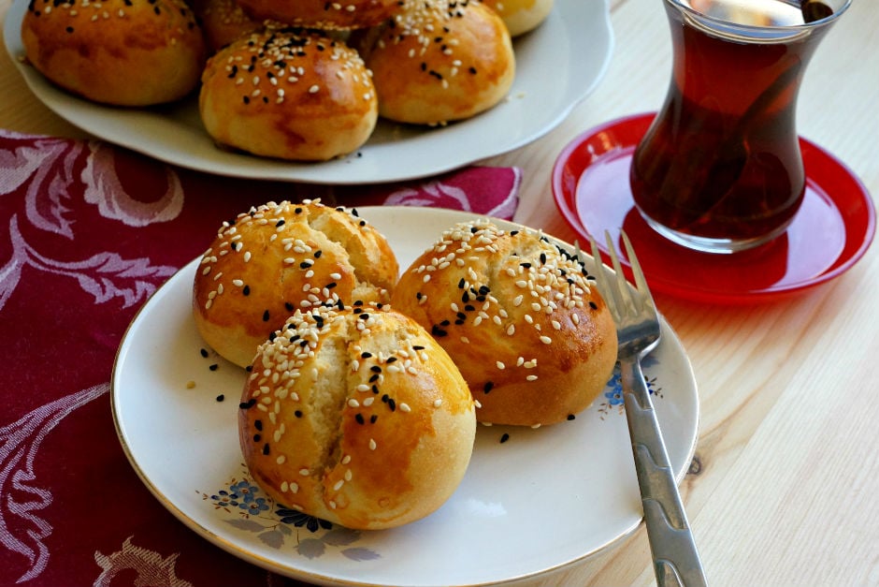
the fork tine at pixel (619, 275) depth (from camera):
50.4 cm
the spot at (355, 17) farther than the bread roll at pixel (356, 418) by:
18.4 cm
the spot at (241, 107) camera range:
58.1 cm
camera depth of the spot at (816, 220):
59.2 cm
the spot at (263, 188) z distance from camera:
59.8 cm
point-to-point distance the spot at (241, 107)–the spot at (263, 188):
3.6 cm
